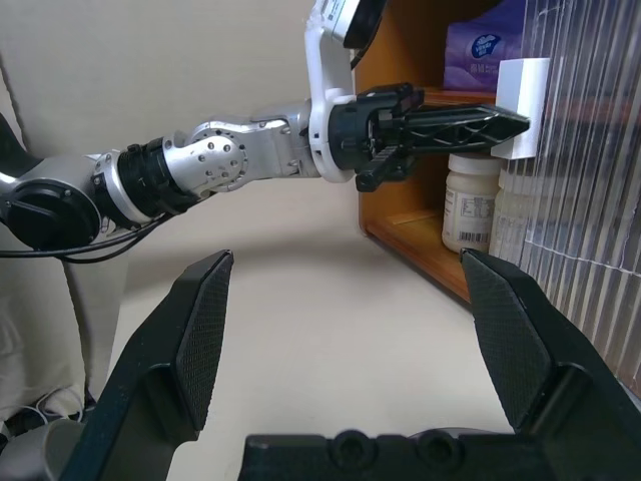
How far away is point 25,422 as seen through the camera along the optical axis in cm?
95.2

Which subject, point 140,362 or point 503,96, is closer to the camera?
point 140,362

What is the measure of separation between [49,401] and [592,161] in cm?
118.8

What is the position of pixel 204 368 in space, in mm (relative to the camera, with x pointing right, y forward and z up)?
(-23, 83, -27)

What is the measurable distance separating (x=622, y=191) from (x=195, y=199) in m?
0.280

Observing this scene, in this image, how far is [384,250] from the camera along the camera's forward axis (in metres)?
0.417

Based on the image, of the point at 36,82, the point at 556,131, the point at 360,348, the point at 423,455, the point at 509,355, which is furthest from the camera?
the point at 36,82

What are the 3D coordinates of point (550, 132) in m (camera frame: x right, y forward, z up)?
(0.125, 0.207, 0.057)

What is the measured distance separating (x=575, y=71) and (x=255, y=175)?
21.4cm

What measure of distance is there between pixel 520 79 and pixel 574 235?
3.42 inches

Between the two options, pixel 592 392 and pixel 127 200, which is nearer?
pixel 592 392

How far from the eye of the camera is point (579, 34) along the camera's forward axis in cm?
18.5

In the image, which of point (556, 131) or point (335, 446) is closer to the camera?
point (335, 446)

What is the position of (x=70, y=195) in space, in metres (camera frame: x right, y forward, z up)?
(-0.180, 0.288, 0.032)

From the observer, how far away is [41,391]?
959 millimetres

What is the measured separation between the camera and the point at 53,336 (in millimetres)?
926

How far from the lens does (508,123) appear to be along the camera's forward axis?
0.211 metres

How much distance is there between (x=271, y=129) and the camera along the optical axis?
0.285 m

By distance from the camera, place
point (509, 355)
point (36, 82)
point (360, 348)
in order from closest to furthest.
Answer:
1. point (509, 355)
2. point (360, 348)
3. point (36, 82)

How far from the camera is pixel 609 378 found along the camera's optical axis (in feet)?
0.210

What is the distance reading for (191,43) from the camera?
2.659 feet

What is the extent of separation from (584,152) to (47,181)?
342mm

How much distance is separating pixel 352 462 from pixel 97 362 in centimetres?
115.9
